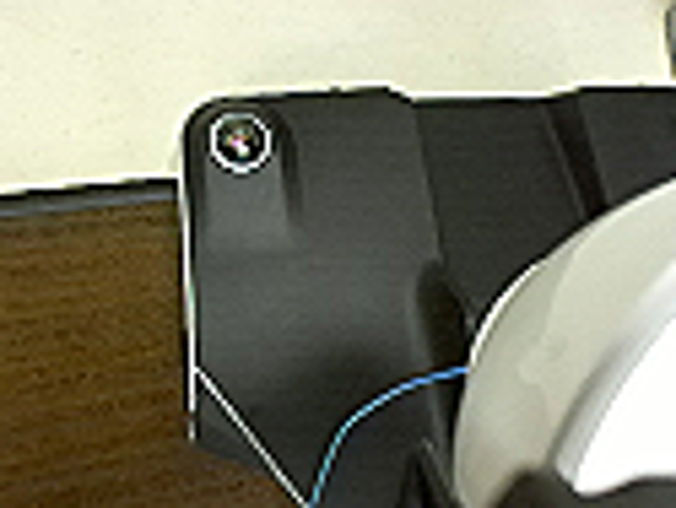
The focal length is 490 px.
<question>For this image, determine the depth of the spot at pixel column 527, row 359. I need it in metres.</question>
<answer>0.154 m.</answer>
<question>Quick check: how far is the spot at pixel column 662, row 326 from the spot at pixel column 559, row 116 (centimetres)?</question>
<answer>50.4 cm.</answer>
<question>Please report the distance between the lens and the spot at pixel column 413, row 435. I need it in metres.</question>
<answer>0.396 m.</answer>
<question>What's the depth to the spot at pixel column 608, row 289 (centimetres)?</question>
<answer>13.6 cm.</answer>
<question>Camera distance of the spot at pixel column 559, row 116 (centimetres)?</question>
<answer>55.6 cm.</answer>
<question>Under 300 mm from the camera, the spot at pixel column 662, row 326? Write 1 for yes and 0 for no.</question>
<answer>1</answer>
